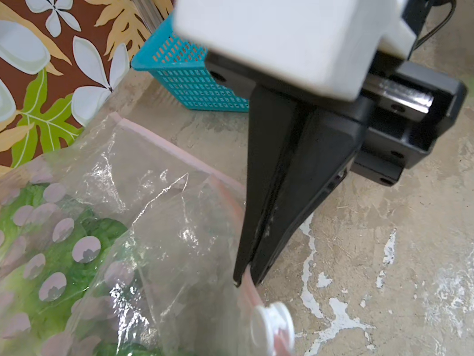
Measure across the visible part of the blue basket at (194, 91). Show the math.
Physical size ≈ 16.2 cm
Opposite edges: (149, 38), (222, 110)
Size in pixels = √((222 − 149)² + (110 − 38)²) = 103 px
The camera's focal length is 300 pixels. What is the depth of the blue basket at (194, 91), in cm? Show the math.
Distance = focal length × physical size / size in pixels = 300 × 16.2 / 103 = 47.2 cm
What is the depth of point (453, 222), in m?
0.31
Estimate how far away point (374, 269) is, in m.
0.31
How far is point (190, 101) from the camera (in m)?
0.52
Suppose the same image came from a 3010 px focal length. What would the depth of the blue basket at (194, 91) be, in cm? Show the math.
Distance = focal length × physical size / size in pixels = 3010 × 16.2 / 103 = 473.4 cm
